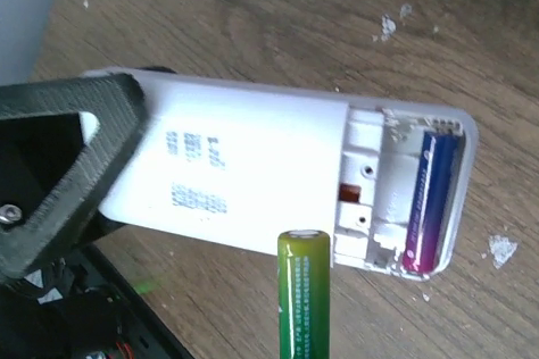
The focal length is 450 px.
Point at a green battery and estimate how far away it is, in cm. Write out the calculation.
Pixel: (304, 327)
Endpoints: (279, 336), (329, 336)
Span in the image = 329 - 279 = 50 px
Physical span ≈ 1.0 cm
Depth = focal length * physical span / span in the image = 450 * 1.0 / 50 = 9.0 cm
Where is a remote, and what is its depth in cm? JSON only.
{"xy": [253, 168], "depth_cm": 13.4}
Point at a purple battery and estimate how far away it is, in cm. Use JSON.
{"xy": [429, 202], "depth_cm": 12.6}
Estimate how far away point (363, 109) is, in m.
0.12
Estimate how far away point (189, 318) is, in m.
0.42
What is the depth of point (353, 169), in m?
0.13
